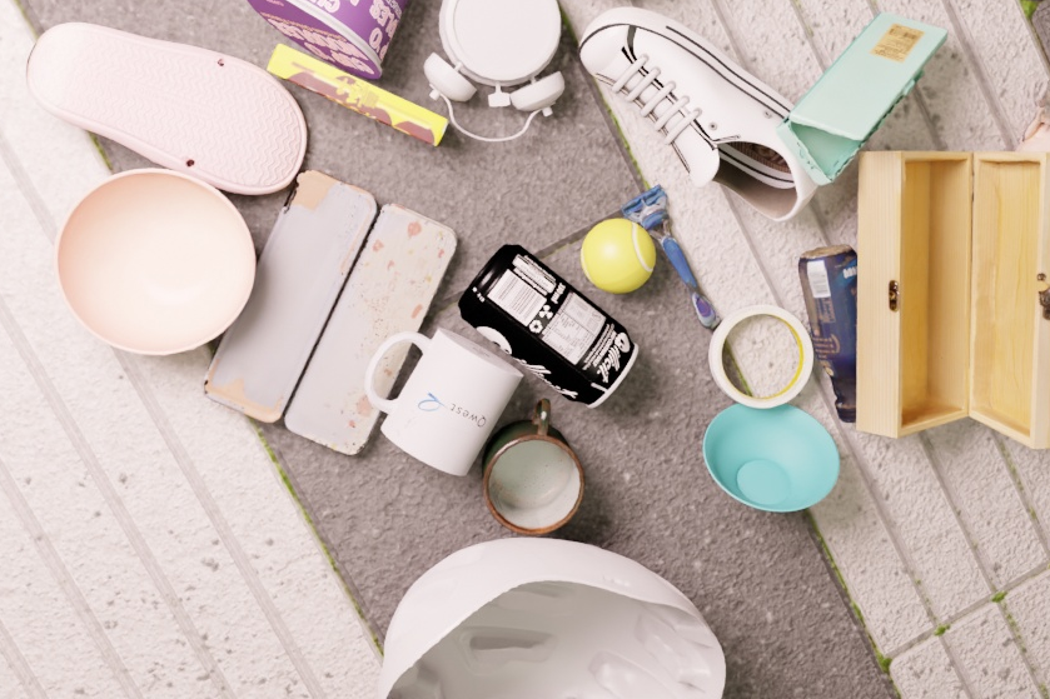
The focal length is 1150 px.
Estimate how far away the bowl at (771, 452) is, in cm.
103.4
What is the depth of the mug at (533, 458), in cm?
99.4
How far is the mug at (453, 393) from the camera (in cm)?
97.3
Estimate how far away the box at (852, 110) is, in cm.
98.0
